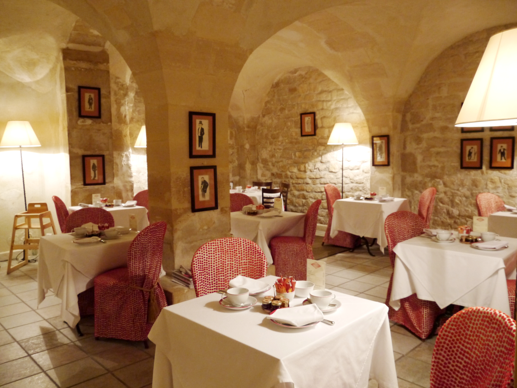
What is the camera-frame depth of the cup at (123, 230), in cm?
366.1
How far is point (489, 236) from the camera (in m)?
3.13
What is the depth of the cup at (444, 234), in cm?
332.2
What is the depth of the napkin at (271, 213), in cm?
498.8
